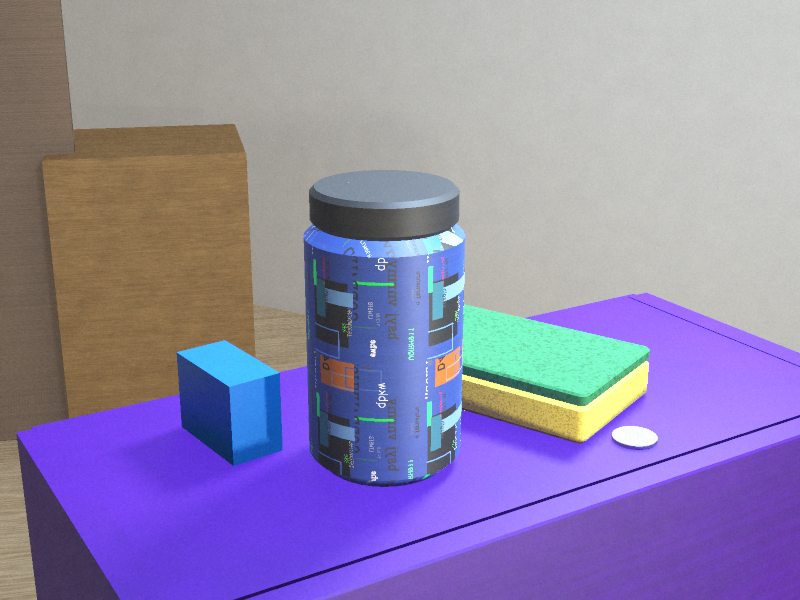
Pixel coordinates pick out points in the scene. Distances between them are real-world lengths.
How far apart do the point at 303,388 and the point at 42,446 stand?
12.6cm

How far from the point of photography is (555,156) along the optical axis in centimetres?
350.1

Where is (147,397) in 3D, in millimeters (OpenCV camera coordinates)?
(-723, 279, 3137)

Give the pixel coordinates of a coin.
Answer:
[634, 437]

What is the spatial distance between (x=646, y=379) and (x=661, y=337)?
0.276ft

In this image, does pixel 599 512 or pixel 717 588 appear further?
pixel 717 588

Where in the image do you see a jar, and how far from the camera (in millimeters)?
(384, 325), 417 millimeters

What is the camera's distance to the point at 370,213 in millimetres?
406

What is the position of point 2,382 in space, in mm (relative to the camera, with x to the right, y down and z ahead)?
(-1131, 235, 3116)

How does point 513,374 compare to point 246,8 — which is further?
point 246,8

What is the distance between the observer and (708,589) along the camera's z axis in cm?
48.8

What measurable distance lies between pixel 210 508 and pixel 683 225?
10.141 feet

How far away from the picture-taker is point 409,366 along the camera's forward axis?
424mm

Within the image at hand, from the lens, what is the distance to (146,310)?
3053 mm

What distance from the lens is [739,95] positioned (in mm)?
3164

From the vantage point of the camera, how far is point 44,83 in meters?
2.880

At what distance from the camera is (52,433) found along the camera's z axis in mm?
491

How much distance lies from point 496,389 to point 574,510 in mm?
85

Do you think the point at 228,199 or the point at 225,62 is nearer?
the point at 228,199
